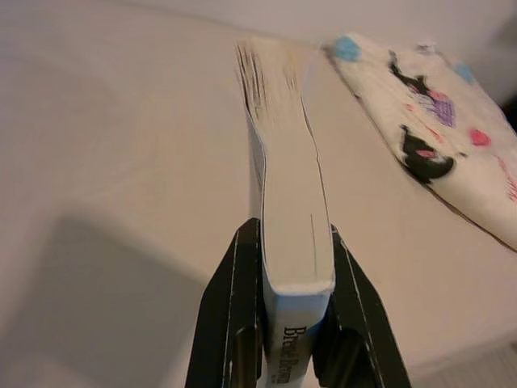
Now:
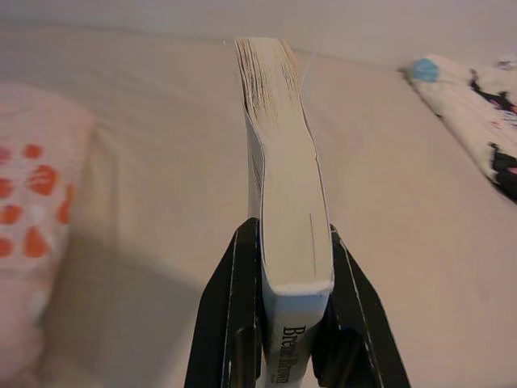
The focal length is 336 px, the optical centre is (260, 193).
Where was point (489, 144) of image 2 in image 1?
[401, 126]
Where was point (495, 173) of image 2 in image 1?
[405, 155]
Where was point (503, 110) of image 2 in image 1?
[419, 93]
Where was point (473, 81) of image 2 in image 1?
[392, 63]
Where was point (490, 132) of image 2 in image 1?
[404, 114]
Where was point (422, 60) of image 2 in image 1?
[344, 38]
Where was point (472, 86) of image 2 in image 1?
[391, 68]
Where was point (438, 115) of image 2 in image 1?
[356, 96]
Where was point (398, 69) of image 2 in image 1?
[322, 47]
